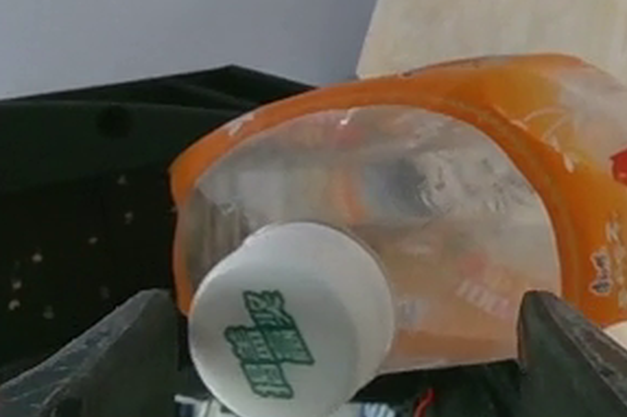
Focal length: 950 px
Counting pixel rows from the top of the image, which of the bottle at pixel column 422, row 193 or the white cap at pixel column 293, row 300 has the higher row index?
the white cap
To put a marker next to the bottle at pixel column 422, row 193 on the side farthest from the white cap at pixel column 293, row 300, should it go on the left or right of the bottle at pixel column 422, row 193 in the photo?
right
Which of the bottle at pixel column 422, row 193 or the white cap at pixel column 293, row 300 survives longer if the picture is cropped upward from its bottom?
the bottle
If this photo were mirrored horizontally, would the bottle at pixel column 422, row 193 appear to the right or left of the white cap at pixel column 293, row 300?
left
